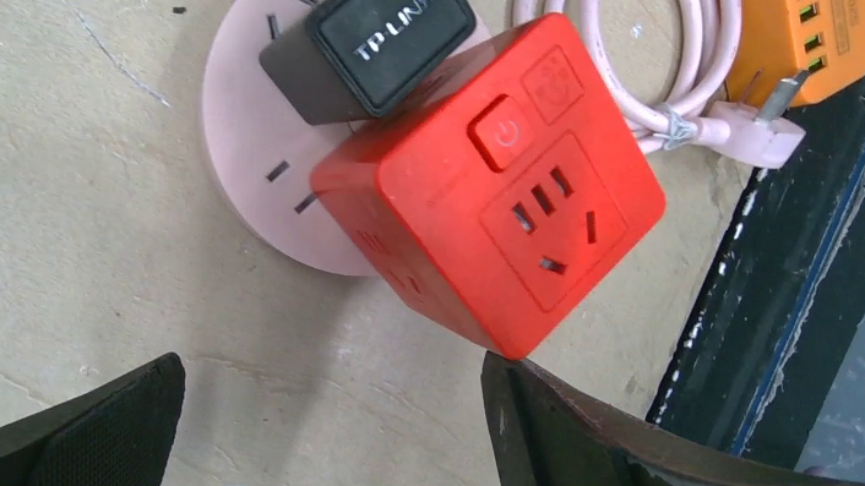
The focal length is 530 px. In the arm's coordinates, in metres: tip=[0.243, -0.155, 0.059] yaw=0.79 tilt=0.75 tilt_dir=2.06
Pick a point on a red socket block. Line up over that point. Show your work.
Red socket block: at (493, 195)
Going straight down, the gripper lands at: (308, 320)
Gap right in the image ≈ 0.025 m
Gap up in the image ≈ 0.046 m
Image right, in the arm's axes = (cos(yaw), sin(yaw)) = (cos(0.79), sin(0.79)) = (0.704, 0.710)
Image up, in the arm's axes = (-sin(yaw), cos(yaw)) = (-0.710, 0.704)
Move = gap right × image right + gap up × image up = 0.025 × (0.704, 0.710) + 0.046 × (-0.710, 0.704) = (-0.015, 0.050) m
Target = tip + move = (0.243, -0.155) + (-0.015, 0.050) = (0.228, -0.105) m
Length of the move = √((-0.015)² + 0.050²) = 0.052 m
Lined up before moving (within 0.02 m)? 0.052 ≥ 0.02, so no
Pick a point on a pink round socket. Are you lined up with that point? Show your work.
Pink round socket: at (265, 146)
Going straight down, the gripper lands at: (308, 320)
Gap right in the image ≈ -0.019 m
Gap up in the image ≈ 0.060 m
Image right, in the arm's axes = (cos(yaw), sin(yaw)) = (cos(0.79), sin(0.79)) = (0.704, 0.710)
Image up, in the arm's axes = (-sin(yaw), cos(yaw)) = (-0.710, 0.704)
Move = gap right × image right + gap up × image up = -0.019 × (0.704, 0.710) + 0.060 × (-0.710, 0.704) = (-0.056, 0.029) m
Target = tip + move = (0.243, -0.155) + (-0.056, 0.029) = (0.187, -0.126) m
Length of the move = √((-0.056)² + 0.029²) = 0.063 m
Lined up (within 0.02 m)? 0.063 ≥ 0.02, so no
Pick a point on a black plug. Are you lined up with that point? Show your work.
Black plug: at (352, 58)
Going straight down, the gripper lands at: (308, 320)
Gap right in the image ≈ -0.005 m (as if seen from straight overhead; perspective puts the point's pixel right of the landing spot)
Gap up in the image ≈ 0.074 m
Image right, in the arm's axes = (cos(yaw), sin(yaw)) = (cos(0.79), sin(0.79)) = (0.704, 0.710)
Image up, in the arm's axes = (-sin(yaw), cos(yaw)) = (-0.710, 0.704)
Move = gap right × image right + gap up × image up = -0.005 × (0.704, 0.710) + 0.074 × (-0.710, 0.704) = (-0.056, 0.049) m
Target = tip + move = (0.243, -0.155) + (-0.056, 0.049) = (0.187, -0.106) m
Length of the move = √((-0.056)² + 0.049²) = 0.074 m
Lined up (within 0.02 m)? 0.074 ≥ 0.02, so no
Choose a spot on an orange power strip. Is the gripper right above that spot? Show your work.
Orange power strip: at (806, 12)
Going straight down, the gripper lands at: (308, 320)
Gap right in the image ≈ 0.203 m
Gap up in the image ≈ 0.125 m
Image right, in the arm's axes = (cos(yaw), sin(yaw)) = (cos(0.79), sin(0.79)) = (0.704, 0.710)
Image up, in the arm's axes = (-sin(yaw), cos(yaw)) = (-0.710, 0.704)
Move = gap right × image right + gap up × image up = 0.203 × (0.704, 0.710) + 0.125 × (-0.710, 0.704) = (0.054, 0.232) m
Target = tip + move = (0.243, -0.155) + (0.054, 0.232) = (0.297, 0.077) m
Length of the move = √(0.054² + 0.232²) = 0.238 m
Lined up (within 0.02 m)? 0.238 ≥ 0.02, so no
